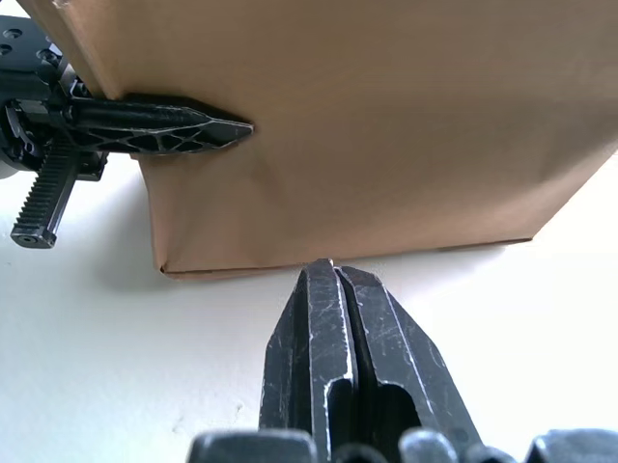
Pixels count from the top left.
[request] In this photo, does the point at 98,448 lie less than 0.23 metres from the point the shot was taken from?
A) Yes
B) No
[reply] A)
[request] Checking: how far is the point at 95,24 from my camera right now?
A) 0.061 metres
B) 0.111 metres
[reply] B)
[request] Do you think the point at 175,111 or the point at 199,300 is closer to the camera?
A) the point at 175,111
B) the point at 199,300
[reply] A)
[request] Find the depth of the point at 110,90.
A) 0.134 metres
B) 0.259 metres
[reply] A)
